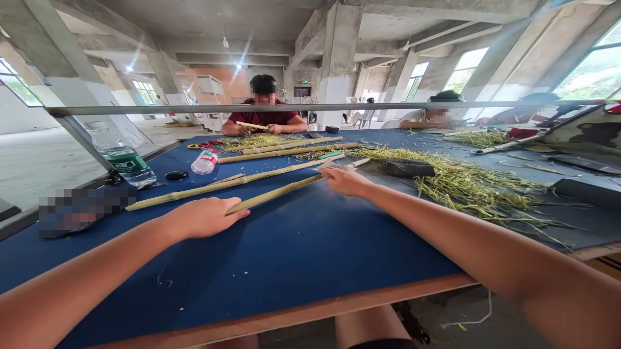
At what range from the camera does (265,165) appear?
1.867 feet

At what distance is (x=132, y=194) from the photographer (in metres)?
0.35

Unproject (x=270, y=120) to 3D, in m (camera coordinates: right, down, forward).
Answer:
(-0.328, -0.577, 1.199)

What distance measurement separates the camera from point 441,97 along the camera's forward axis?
1499 mm

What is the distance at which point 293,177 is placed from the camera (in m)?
0.48

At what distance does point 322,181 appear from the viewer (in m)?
0.45

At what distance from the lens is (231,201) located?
11.58 inches

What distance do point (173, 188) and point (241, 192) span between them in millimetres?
210

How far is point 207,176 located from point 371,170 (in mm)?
556

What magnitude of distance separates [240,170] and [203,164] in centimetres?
12.0

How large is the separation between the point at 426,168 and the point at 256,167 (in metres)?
0.56

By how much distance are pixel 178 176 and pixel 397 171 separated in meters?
0.70

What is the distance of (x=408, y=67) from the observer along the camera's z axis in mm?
5854

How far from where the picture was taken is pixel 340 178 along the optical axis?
38.1 cm

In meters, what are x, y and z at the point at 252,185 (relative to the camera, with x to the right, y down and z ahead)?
(-0.172, 0.042, 0.435)

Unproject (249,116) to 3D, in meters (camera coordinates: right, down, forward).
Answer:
(-0.484, -0.604, 1.148)

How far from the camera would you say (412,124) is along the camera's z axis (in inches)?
56.97

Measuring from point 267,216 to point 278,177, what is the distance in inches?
7.72
